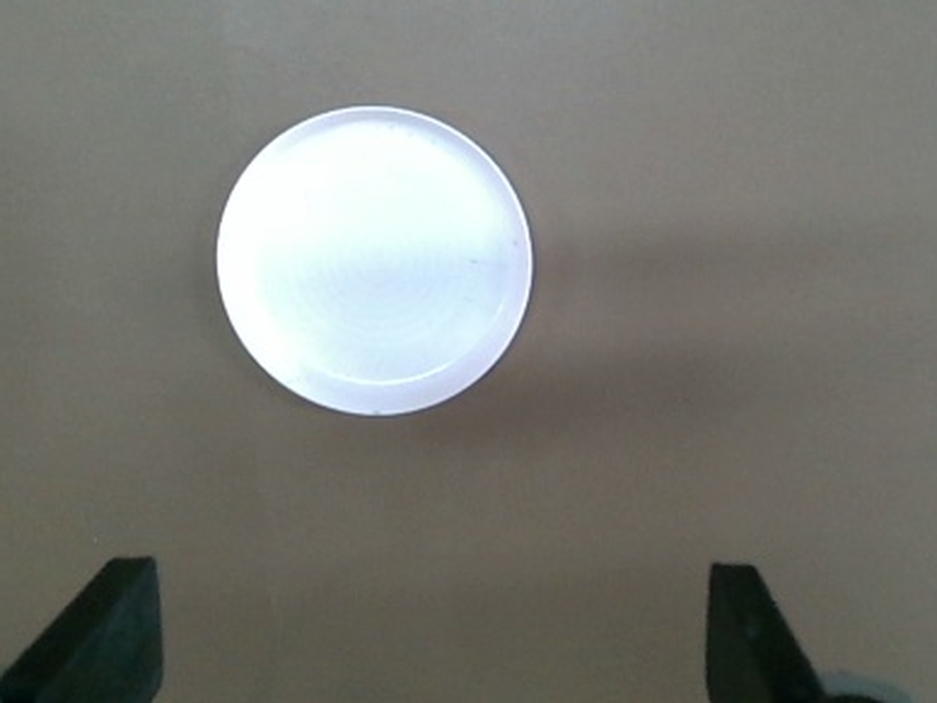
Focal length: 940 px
(1) Say how far the tool tip is from the round pink plate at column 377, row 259. (in cm) Just the number.
Solution: 40.9
